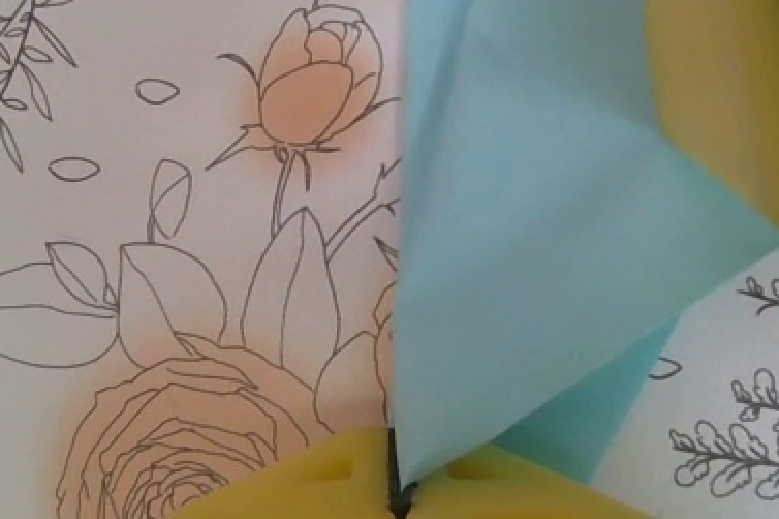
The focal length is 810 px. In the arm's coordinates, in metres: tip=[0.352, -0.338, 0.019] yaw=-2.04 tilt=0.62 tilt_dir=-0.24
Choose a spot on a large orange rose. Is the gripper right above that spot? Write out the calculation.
Large orange rose: at (205, 418)
Spot straight below the gripper: (404, 462)
Error right in the picture ≈ -0.025 m
Error up in the picture ≈ 0.005 m
Picture right, in the arm's axes = (cos(yaw), sin(yaw)) = (cos(-2.04), sin(-2.04)) = (-0.452, -0.892)
Picture up, in the arm's axes = (-sin(yaw), cos(yaw)) = (0.892, -0.452)
Move = error right × picture right + error up × picture up = -0.025 × (-0.452, -0.892) + 0.005 × (0.892, -0.452) = (0.016, 0.020) m
Goal = tip + move = (0.352, -0.338) + (0.016, 0.020) = (0.368, -0.318) m
Distance to move = √(0.016² + 0.020²) = 0.026 m
Lined up (within 0.02 m)? 0.026 ≥ 0.02, so no
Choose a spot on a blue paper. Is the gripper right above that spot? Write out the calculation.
Blue paper: at (565, 232)
Spot straight below the gripper: (404, 462)
Error right in the picture ≈ 0.020 m
Error up in the picture ≈ 0.027 m
Picture right, in the arm's axes = (cos(yaw), sin(yaw)) = (cos(-2.04), sin(-2.04)) = (-0.452, -0.892)
Picture up, in the arm's axes = (-sin(yaw), cos(yaw)) = (0.892, -0.452)
Move = error right × picture right + error up × picture up = 0.020 × (-0.452, -0.892) + 0.027 × (0.892, -0.452) = (0.015, -0.030) m
Goal = tip + move = (0.352, -0.338) + (0.015, -0.030) = (0.367, -0.368) m
Distance to move = √(0.015² + (-0.030)²) = 0.034 m
Lined up (within 0.02 m)? 0.034 ≥ 0.02, so no
